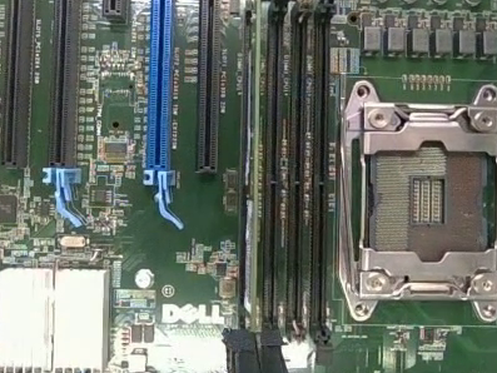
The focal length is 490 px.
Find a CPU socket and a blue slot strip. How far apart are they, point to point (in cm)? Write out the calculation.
CPU socket: pixel (428, 200), depth ≈ 21.3 cm
Blue slot strip: pixel (159, 175), depth ≈ 20.2 cm
Gap in the image plane ≈ 11.6 cm
Depth gap = 21.3 - 20.2 = 1.1 cm
Distance = √(gap in the image plane² + depth gap²) = √(11.6² + 1.1²) = 11.7 cm
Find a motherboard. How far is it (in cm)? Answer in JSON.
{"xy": [307, 98], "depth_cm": 21.5}
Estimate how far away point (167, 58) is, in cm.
21.0
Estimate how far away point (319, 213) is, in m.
0.213
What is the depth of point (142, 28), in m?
0.217
